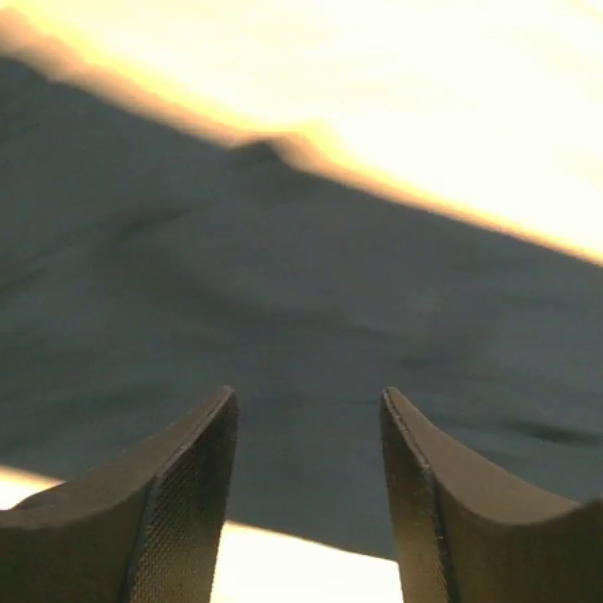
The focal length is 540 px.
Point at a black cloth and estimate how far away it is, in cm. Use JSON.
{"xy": [125, 267], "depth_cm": 26.9}
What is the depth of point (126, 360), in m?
0.270
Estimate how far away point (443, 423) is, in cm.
32.6
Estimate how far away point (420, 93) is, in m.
0.318
